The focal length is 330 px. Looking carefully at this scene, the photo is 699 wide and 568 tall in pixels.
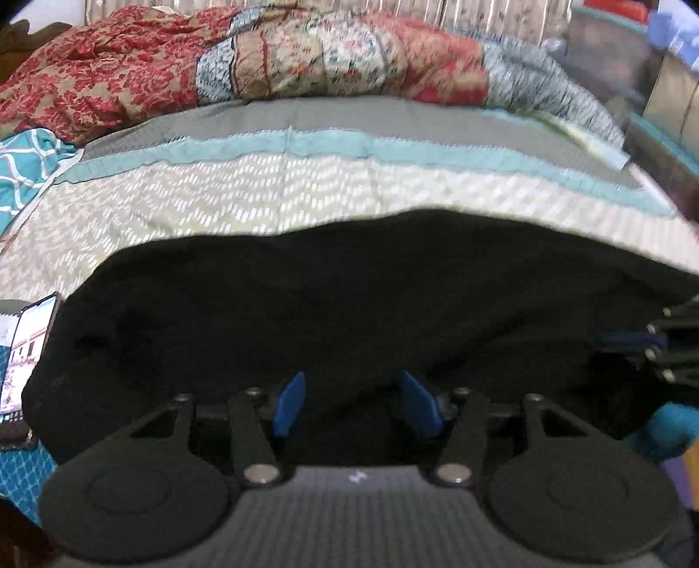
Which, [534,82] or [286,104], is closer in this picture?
[286,104]

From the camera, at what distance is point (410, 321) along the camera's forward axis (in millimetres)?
195

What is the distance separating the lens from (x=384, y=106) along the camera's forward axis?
557mm

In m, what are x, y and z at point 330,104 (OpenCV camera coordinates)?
(-0.047, -0.370, 0.539)

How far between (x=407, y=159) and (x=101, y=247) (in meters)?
0.405

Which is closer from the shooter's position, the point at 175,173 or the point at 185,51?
the point at 175,173

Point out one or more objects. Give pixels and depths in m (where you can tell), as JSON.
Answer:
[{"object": "patterned bedspread", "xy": [217, 196], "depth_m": 0.321}, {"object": "teal patterned pillow", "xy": [22, 170]}, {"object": "black pants", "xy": [350, 296]}, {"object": "phone", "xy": [25, 350]}]

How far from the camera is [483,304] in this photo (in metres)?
0.206

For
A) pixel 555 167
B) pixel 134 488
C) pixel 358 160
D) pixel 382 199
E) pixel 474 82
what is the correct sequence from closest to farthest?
pixel 134 488, pixel 382 199, pixel 358 160, pixel 555 167, pixel 474 82

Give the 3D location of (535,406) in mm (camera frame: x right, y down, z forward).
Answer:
(54, 33, 83)

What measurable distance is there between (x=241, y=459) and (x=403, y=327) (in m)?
0.143

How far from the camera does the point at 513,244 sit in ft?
0.798

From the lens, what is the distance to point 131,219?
0.952ft

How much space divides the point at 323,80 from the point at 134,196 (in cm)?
42.0

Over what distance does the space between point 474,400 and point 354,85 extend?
2.140 ft

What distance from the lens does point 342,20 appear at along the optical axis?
61.8 cm

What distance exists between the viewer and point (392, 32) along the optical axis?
1.715 feet

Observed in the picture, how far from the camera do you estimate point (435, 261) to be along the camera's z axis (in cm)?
22.6
